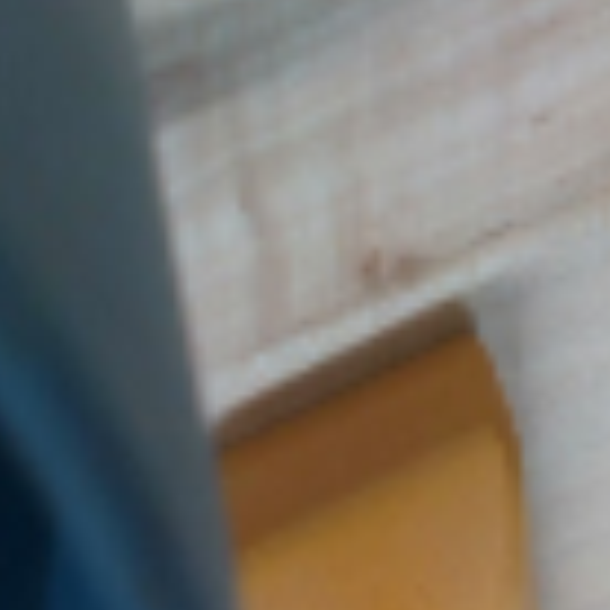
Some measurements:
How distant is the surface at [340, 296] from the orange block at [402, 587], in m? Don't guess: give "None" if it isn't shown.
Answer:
0.032m
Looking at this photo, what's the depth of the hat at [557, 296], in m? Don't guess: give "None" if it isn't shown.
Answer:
None
